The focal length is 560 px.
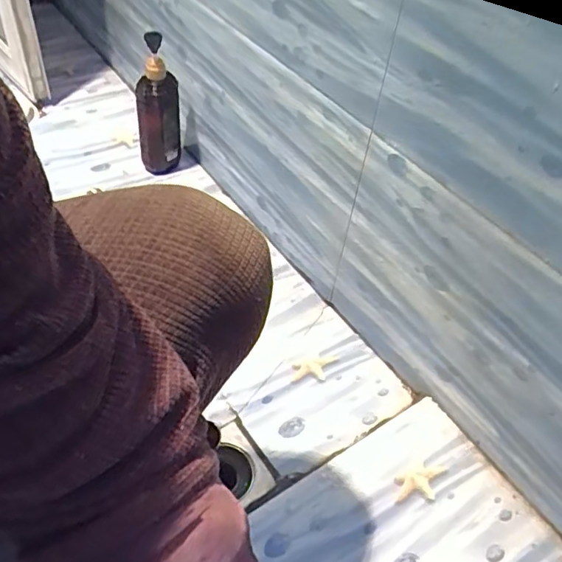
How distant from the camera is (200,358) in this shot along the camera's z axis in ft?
1.055

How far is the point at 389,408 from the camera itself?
704 millimetres

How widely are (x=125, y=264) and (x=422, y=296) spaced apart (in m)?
0.427

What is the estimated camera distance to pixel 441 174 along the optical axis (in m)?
0.553

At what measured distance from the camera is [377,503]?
615 mm

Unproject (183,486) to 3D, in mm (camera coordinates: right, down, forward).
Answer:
(-46, 97, 263)

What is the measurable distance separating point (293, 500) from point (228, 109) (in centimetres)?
58.3

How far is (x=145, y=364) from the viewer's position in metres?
0.278

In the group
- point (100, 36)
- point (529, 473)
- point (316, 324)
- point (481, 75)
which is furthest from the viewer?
point (100, 36)

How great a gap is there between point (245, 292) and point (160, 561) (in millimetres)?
146

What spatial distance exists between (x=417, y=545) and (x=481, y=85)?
0.463m

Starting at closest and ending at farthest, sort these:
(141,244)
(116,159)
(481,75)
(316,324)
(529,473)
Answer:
(141,244)
(481,75)
(529,473)
(316,324)
(116,159)

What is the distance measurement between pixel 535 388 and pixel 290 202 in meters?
0.418

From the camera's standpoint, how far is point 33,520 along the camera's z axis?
24.9 cm

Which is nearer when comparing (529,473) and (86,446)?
(86,446)

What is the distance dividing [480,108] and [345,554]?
45.7 centimetres

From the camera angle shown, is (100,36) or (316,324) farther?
(100,36)

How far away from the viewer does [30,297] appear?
20.6cm

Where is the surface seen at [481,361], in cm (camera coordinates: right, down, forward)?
(21.8, 8.7, 60.5)

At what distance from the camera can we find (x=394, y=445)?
0.652 metres

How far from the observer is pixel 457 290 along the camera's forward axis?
59.7cm

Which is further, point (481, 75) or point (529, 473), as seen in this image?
point (529, 473)

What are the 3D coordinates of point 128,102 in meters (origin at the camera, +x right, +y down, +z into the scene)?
(-0.321, -0.376, 1.176)
